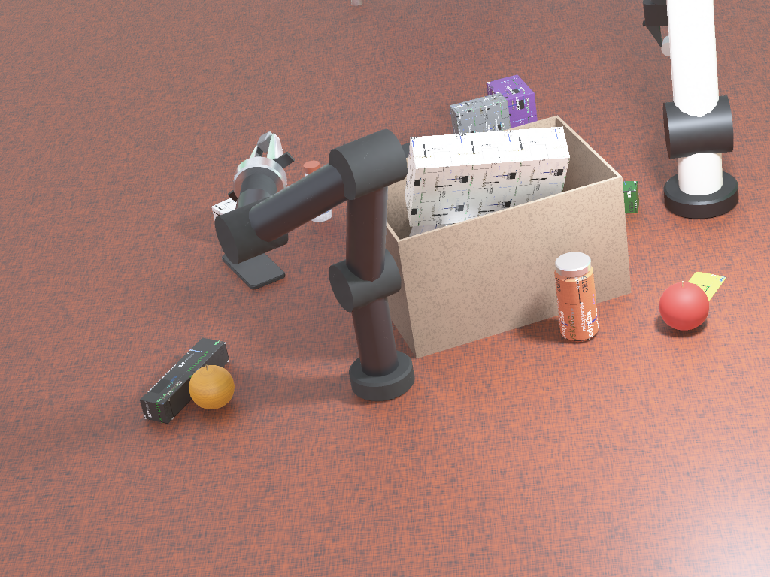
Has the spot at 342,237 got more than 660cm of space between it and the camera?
no
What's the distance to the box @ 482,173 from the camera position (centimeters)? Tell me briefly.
Somewhere near 256cm.
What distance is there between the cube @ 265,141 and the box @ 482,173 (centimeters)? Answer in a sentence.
The distance is about 36cm.
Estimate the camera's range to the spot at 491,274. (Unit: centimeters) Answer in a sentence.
The spot at 491,274 sits about 262cm away.
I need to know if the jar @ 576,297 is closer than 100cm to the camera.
no
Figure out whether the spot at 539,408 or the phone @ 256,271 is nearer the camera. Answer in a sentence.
The spot at 539,408 sits closer.
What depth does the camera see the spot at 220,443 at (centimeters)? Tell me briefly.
253cm or so.
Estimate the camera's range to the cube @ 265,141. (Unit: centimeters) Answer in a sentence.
The depth is 263cm.
